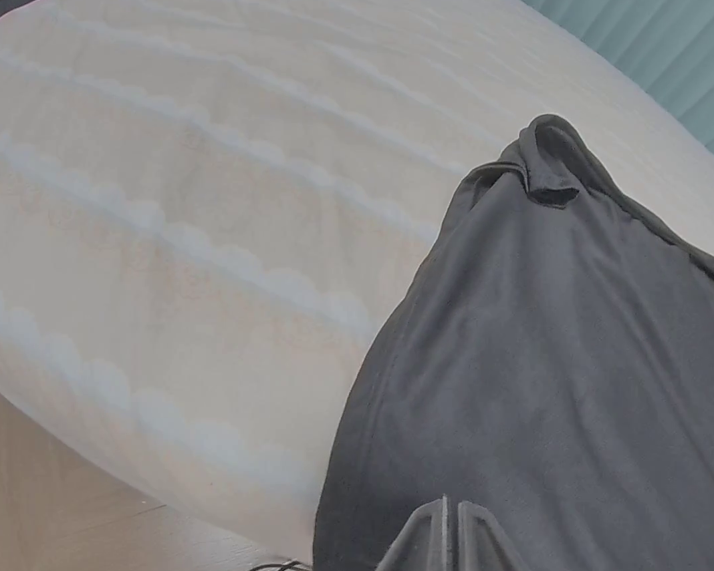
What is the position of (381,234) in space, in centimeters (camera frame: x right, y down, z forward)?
(1.3, -3.0, 20.0)

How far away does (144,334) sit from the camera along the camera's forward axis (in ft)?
0.47

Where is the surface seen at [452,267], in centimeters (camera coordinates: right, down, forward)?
(5.3, -1.1, 18.8)

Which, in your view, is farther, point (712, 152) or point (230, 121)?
point (712, 152)

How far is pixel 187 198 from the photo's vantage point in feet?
0.60

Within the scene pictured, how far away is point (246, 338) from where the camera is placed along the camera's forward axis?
15.2cm

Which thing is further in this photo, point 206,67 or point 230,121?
point 206,67

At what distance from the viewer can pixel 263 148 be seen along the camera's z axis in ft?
0.70

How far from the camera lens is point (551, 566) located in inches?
4.42

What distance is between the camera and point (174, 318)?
15.0 cm

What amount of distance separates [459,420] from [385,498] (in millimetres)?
48

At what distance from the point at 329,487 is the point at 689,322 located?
349 millimetres

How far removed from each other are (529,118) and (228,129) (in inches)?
12.15

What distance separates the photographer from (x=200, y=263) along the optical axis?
16.6 cm

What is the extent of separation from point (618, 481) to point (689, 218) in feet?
1.60

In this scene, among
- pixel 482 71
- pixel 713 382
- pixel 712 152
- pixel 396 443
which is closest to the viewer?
pixel 396 443

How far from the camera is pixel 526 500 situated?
0.13 metres

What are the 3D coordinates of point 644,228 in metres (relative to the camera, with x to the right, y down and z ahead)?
(0.300, -0.072, 0.288)

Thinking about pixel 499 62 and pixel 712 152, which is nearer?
pixel 499 62

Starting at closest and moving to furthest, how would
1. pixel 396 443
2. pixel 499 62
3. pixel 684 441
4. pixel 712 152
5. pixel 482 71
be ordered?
pixel 396 443 < pixel 684 441 < pixel 482 71 < pixel 499 62 < pixel 712 152

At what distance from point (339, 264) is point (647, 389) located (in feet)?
0.72

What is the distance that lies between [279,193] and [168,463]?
0.14m

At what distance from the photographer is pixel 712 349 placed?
0.730ft
